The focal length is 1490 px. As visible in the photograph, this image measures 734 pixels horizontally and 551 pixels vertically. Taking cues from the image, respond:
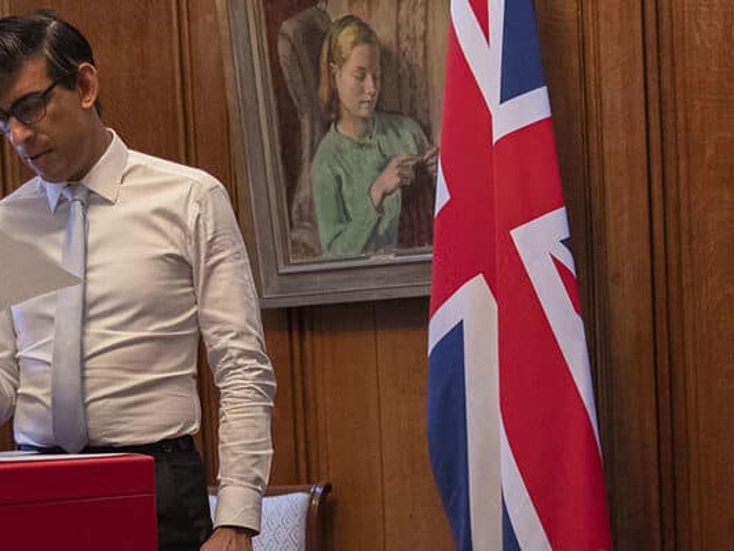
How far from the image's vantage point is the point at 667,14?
310cm

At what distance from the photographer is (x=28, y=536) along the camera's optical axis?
165 centimetres

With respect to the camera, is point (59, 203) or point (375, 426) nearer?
point (59, 203)

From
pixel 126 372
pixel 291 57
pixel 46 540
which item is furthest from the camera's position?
pixel 291 57

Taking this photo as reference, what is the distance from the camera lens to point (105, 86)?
376cm

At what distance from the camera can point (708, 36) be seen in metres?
3.04

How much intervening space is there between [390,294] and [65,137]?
1251mm

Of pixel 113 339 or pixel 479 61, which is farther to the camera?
pixel 479 61

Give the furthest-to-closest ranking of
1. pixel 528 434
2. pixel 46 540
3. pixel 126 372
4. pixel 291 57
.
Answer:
pixel 291 57
pixel 528 434
pixel 126 372
pixel 46 540

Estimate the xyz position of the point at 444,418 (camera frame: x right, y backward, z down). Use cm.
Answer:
(16, -312, 30)

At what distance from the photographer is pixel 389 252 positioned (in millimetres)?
3419

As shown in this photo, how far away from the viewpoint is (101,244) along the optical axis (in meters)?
2.31

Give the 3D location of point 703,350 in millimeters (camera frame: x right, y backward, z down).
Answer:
(704, -3079, 158)

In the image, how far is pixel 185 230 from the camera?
2.31m

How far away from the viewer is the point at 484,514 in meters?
3.03

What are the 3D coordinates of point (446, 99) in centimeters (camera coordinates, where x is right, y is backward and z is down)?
(17, -313, -37)

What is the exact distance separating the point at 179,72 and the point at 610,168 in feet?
3.75

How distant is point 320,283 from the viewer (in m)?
3.49

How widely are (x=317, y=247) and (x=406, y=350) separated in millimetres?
320

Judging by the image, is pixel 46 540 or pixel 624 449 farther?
pixel 624 449

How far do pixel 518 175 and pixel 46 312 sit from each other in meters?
1.09

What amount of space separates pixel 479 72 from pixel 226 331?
1057mm

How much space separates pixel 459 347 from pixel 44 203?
1.01 meters
